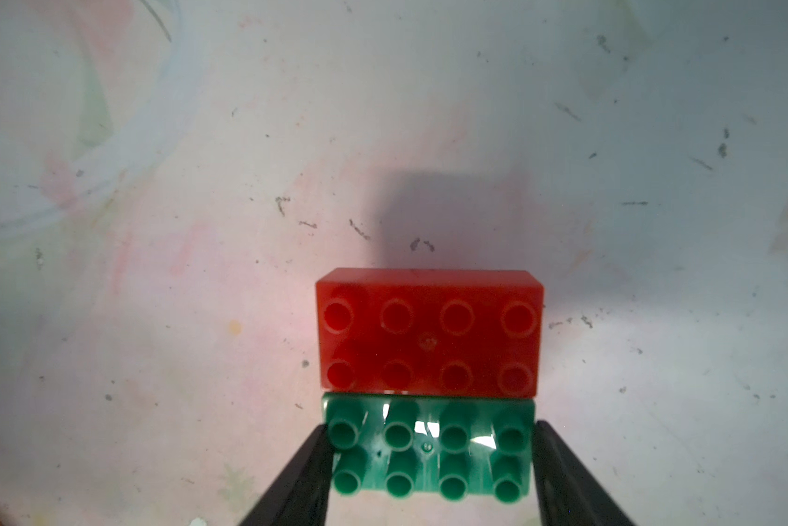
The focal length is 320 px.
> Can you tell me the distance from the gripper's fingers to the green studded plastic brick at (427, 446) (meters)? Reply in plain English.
Estimated at 0.003 m.
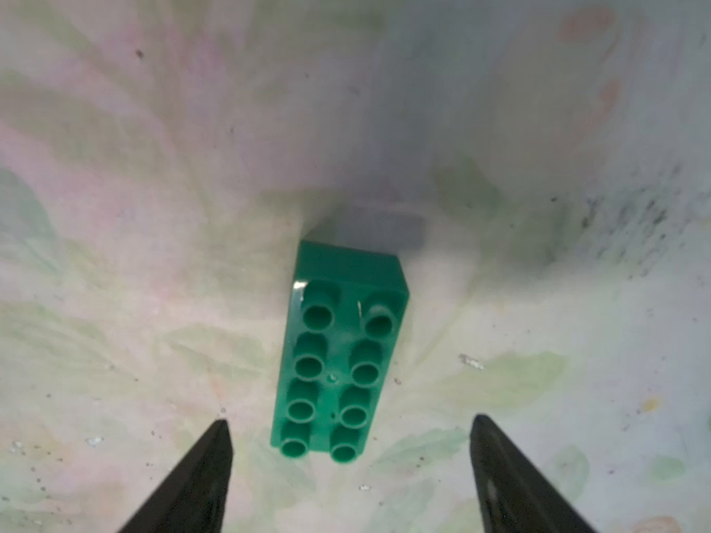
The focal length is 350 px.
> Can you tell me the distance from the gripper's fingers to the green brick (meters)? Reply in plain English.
Estimated at 0.018 m.
